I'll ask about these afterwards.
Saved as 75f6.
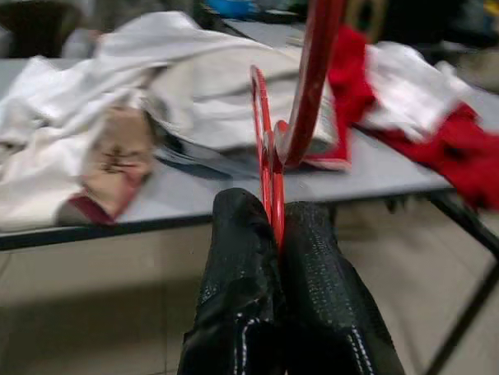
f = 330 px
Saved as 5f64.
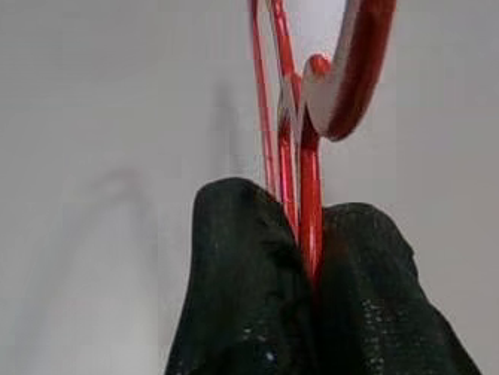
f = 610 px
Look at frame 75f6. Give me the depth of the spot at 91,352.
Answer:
around 857 mm
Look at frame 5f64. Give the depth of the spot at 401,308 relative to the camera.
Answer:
around 66 mm
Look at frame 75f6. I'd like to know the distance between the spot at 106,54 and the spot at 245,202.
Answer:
around 415 mm
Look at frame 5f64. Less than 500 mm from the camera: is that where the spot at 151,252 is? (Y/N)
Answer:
Y
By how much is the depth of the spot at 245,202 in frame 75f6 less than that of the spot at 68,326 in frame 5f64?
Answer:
111 mm
